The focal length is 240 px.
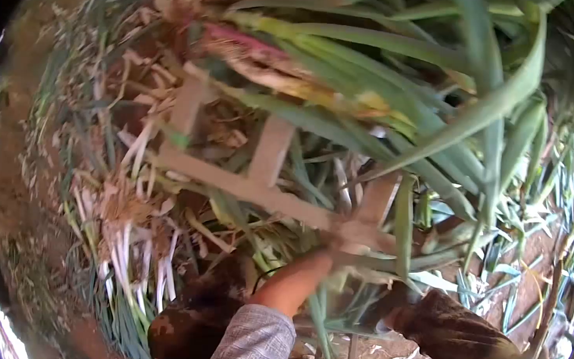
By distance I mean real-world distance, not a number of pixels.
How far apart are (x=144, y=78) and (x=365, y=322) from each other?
43.94 inches

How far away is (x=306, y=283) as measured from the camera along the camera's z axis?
380 mm

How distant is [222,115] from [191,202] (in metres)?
0.295

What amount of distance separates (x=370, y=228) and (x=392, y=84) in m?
0.202

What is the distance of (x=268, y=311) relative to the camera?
0.920 ft

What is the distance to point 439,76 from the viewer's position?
0.212 m

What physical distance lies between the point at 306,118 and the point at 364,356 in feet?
2.717

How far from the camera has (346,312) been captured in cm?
64.8

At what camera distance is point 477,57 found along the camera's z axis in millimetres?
124

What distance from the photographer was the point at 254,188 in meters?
0.348

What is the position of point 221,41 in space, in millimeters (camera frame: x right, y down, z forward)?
(-105, -203, 304)

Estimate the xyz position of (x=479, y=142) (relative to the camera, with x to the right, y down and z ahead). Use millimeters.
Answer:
(187, -41, 178)

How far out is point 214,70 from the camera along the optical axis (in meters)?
0.357

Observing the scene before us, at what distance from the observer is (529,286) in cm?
50.7

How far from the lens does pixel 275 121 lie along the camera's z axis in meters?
0.334

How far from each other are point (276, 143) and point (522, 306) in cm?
112.9

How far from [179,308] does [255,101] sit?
329 millimetres

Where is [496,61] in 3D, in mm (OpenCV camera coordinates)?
(162, -103, 120)
